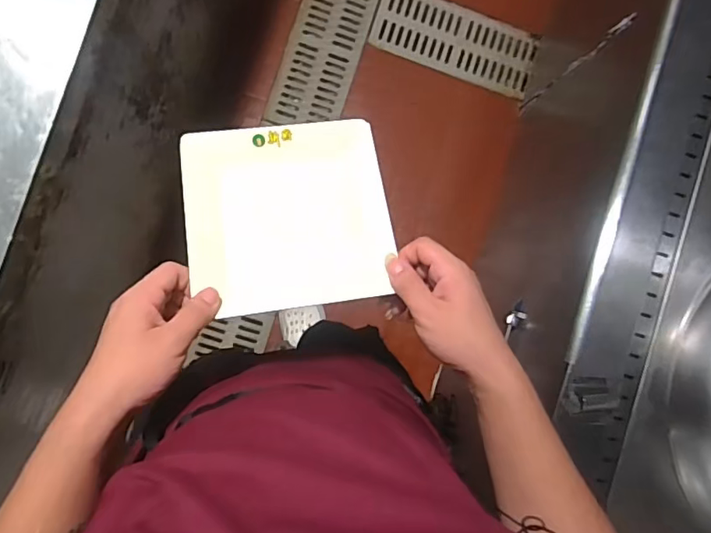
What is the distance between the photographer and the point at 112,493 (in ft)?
1.199

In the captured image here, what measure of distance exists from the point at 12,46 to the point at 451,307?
0.587 metres

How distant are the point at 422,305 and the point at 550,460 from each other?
159 millimetres

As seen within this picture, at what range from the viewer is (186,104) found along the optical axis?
1111mm

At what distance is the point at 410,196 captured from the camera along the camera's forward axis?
1.555 meters

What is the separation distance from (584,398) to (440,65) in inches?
46.17

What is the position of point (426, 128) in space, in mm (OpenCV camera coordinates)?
(211, -413, 1543)

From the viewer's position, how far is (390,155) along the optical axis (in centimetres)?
156.1

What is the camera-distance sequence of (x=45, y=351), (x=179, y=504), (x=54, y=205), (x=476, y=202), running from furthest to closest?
(x=476, y=202) > (x=45, y=351) > (x=54, y=205) > (x=179, y=504)

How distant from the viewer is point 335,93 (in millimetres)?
1489

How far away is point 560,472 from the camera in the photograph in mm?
414

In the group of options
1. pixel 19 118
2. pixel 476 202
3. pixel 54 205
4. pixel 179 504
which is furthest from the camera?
pixel 476 202

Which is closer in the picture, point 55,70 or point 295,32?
point 55,70

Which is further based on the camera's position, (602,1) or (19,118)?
(602,1)

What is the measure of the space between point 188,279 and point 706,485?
745mm

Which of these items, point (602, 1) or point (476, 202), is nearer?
point (602, 1)

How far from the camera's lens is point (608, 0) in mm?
1011

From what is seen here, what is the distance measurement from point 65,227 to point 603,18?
41.21 inches

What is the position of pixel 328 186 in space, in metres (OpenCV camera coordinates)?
(-0.026, -0.079, 0.509)

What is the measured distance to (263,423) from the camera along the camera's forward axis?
357mm

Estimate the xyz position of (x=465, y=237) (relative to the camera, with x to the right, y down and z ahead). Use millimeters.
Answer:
(319, -84, 1493)

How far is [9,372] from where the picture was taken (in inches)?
28.33

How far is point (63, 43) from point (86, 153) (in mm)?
167
